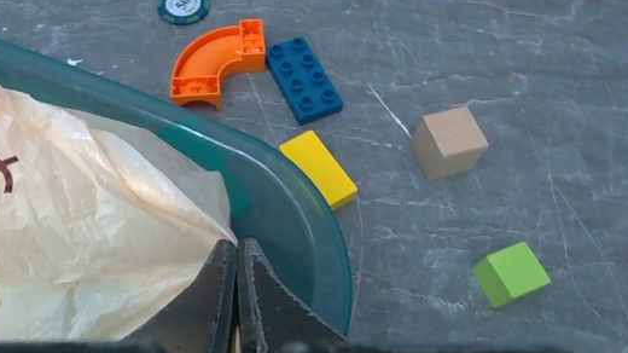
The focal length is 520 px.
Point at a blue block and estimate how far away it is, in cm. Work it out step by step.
Location: (307, 88)
Endpoints: (282, 91), (323, 69)
Size in the image = sqrt((323 - 282)^2 + (91 - 69)^2) = 47 px
True size: about 3.2 cm
Depth = focal length * true size / size in the image = 520 * 3.2 / 47 = 35.4 cm
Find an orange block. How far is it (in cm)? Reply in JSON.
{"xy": [225, 55], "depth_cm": 36.0}
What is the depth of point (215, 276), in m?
0.111
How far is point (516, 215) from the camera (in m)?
0.316
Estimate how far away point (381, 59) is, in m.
0.371
